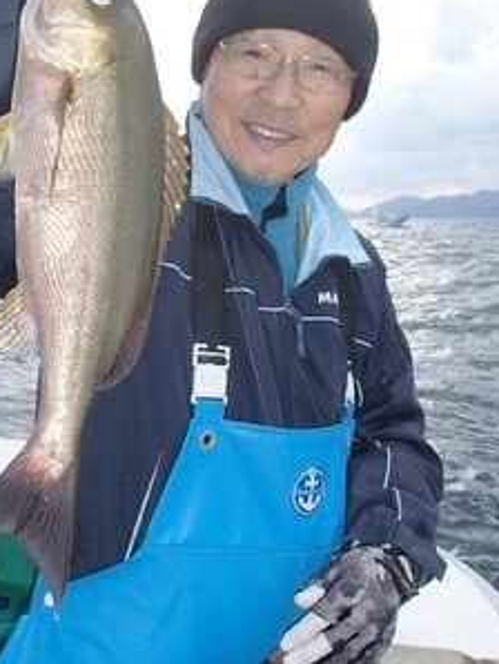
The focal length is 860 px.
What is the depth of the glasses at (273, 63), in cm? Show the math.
Endpoints: (217, 52), (353, 83)
Physical span ≈ 14.8 cm
Apparent span = √((353 - 217)² + (83 - 52)²) = 139 px
Distance from the camera = focal length · physical span / apparent span = 860 · 14.8 / 139 = 91.6 cm
